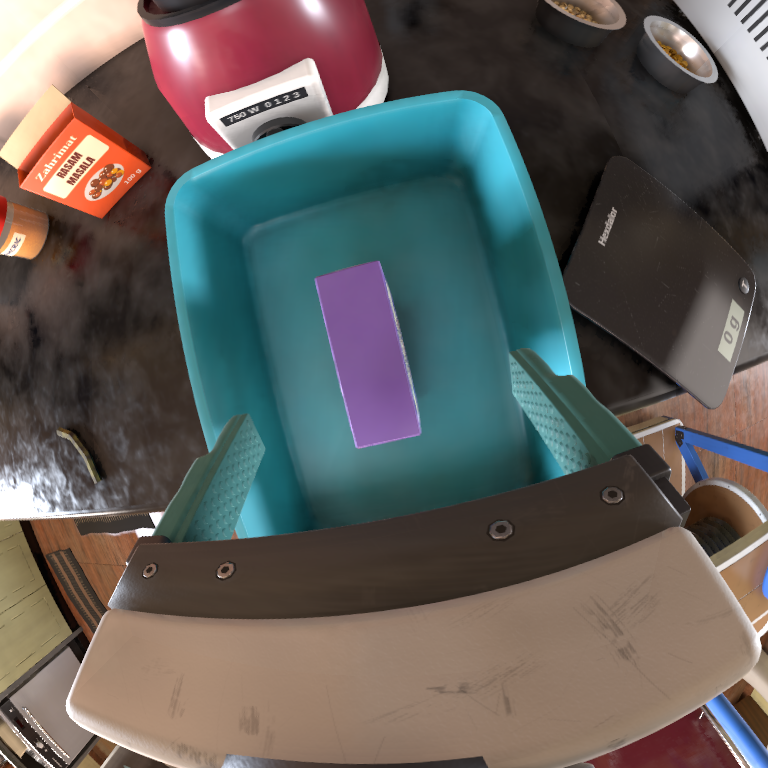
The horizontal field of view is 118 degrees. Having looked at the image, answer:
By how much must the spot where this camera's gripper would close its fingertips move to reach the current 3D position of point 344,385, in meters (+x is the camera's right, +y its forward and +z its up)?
(-0.017, 0.021, 0.007)

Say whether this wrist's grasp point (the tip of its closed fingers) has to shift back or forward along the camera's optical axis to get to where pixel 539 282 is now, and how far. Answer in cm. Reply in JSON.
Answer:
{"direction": "forward", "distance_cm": 5.2}

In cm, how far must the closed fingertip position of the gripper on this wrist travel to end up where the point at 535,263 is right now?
13.2

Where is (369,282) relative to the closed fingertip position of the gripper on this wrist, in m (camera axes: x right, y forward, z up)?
(-0.005, 0.016, 0.055)

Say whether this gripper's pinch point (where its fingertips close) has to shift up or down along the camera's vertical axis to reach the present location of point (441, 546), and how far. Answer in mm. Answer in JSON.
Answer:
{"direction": "down", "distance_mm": 18}

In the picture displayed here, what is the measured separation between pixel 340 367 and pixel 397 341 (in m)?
0.029

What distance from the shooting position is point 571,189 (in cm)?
27.5

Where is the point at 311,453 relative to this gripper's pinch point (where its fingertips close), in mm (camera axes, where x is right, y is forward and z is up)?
(-60, 156, -51)

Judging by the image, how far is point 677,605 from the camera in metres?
0.032

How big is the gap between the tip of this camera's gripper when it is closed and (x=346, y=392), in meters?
0.027

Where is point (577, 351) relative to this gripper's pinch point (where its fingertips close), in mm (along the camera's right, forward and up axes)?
(112, 39, 27)

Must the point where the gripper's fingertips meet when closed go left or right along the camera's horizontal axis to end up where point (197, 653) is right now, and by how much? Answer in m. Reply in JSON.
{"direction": "left", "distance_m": 0.028}

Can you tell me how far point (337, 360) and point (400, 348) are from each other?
30 millimetres

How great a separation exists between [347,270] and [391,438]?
8.2 centimetres

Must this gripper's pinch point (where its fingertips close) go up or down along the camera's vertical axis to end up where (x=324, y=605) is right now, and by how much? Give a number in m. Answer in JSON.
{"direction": "down", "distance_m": 0.026}

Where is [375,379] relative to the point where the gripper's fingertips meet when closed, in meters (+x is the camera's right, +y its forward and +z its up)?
(-0.002, 0.020, 0.010)

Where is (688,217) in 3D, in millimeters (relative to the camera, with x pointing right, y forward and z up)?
(295, 249, 161)

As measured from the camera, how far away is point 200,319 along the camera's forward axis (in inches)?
8.66

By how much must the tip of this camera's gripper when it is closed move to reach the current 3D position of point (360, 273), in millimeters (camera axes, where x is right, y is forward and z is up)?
(-9, 16, 60)

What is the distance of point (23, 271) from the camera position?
1.069ft
